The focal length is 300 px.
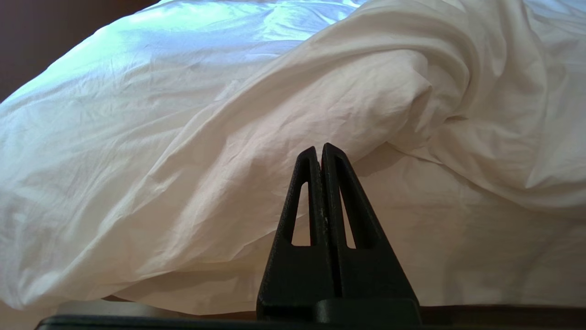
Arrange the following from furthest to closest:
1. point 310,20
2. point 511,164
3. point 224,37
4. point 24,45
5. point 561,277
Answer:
point 24,45, point 310,20, point 224,37, point 561,277, point 511,164

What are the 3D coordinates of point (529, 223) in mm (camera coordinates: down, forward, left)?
(74, 403, -322)

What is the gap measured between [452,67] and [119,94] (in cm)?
42.6

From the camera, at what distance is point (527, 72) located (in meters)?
0.369

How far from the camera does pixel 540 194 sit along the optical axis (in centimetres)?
35.2

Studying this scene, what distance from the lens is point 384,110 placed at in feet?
0.748

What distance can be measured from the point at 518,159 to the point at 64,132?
0.557m

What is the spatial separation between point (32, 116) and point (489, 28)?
0.603m

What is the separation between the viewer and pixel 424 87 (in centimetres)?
22.7

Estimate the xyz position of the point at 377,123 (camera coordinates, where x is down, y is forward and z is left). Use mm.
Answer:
(-35, 231, -65)

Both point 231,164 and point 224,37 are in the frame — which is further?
point 224,37

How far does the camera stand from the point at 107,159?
0.347 meters

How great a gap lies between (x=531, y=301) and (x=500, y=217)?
0.202m

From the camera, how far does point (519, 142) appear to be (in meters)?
0.352

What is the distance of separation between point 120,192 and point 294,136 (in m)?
0.211

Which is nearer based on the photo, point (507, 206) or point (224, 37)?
point (507, 206)

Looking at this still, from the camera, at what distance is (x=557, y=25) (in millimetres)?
445

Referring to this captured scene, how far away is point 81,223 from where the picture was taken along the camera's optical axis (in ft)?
1.054

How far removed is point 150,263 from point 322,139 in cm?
20.9

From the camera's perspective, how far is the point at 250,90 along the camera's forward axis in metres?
0.256

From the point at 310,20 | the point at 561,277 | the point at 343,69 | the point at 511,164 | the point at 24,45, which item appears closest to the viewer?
the point at 343,69

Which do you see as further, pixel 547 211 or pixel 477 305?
pixel 477 305

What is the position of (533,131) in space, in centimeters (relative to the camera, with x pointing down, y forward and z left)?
(-4.4, 35.6, -28.9)
